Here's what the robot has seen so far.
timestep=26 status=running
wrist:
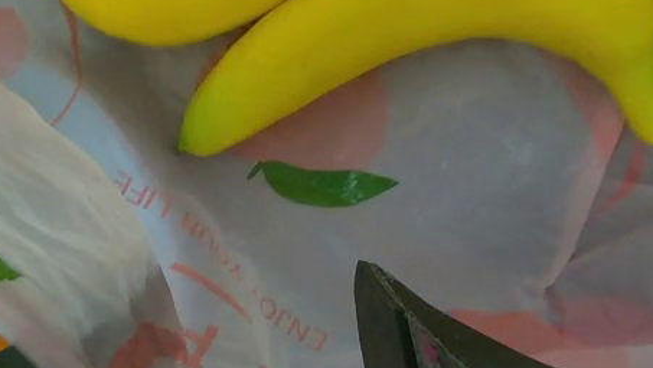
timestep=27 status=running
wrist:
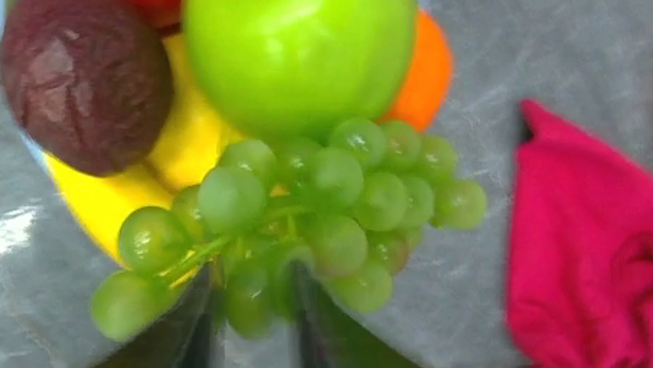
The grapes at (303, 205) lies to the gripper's right.
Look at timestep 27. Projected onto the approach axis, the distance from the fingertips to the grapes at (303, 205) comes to 2 centimeters.
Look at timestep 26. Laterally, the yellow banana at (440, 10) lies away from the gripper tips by 6 centimeters to the right.
